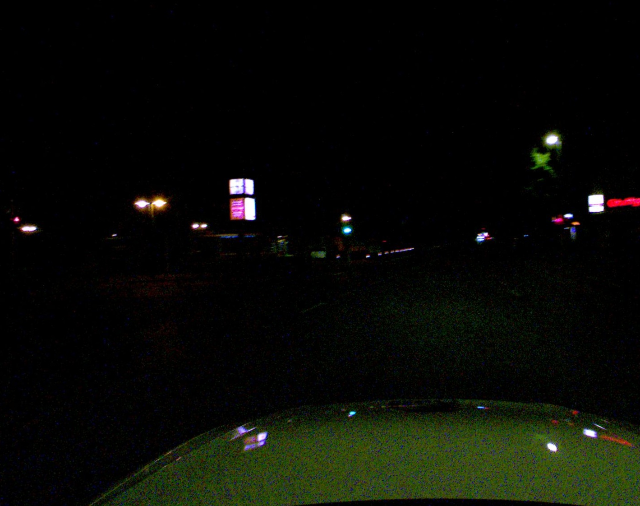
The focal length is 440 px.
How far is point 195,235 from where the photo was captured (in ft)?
162

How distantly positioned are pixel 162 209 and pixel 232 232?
77.9ft

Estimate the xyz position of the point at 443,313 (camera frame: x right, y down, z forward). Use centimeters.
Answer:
(251, 125, 879)

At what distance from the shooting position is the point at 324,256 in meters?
43.1

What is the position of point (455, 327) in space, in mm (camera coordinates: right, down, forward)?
(2302, 1279, 7288)

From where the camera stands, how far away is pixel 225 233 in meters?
49.8

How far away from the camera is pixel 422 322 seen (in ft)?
26.2

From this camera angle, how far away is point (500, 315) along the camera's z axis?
831 centimetres

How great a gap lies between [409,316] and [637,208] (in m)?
26.8

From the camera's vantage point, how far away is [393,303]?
10616 millimetres

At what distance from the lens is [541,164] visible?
92.0ft

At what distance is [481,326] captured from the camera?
7306 mm

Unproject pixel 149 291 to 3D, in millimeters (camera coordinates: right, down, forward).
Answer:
(-6046, 1358, 17820)

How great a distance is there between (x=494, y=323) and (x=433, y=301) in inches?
125

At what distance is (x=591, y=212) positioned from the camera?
35.0 m
